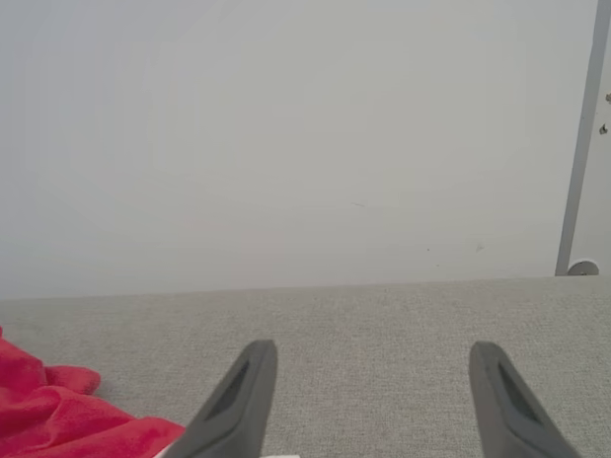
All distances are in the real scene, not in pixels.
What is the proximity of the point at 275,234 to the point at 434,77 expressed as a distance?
256 mm

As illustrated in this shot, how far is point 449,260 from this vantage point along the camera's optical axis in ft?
1.973

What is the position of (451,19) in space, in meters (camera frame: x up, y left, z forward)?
(0.211, -0.147, 0.495)

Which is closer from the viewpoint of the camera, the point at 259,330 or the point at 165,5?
the point at 259,330

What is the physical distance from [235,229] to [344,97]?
0.669ft

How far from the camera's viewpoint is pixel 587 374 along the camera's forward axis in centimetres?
29.7

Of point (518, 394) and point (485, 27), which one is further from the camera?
point (485, 27)

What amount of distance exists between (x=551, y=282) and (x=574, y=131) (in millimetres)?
212

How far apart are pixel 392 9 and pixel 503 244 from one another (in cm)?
29.8

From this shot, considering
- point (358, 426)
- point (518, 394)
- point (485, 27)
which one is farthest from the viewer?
point (485, 27)

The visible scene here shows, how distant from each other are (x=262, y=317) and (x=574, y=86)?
1.339 feet

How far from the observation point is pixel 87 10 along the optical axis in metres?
0.526

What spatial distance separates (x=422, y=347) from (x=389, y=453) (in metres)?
0.098

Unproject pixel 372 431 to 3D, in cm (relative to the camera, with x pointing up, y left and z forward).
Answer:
(-11.8, -3.9, 27.4)

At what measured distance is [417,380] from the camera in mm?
308

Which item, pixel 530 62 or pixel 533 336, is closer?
pixel 533 336

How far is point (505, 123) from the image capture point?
20.83 inches

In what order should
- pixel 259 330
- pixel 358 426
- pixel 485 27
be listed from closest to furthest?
1. pixel 358 426
2. pixel 259 330
3. pixel 485 27

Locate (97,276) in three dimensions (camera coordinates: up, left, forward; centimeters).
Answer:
(-6.2, 26.1, 65.1)

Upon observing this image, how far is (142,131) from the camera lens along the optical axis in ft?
1.875

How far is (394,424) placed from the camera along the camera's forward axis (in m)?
0.276

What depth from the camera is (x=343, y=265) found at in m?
0.617

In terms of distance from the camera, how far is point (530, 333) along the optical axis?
34.4 centimetres
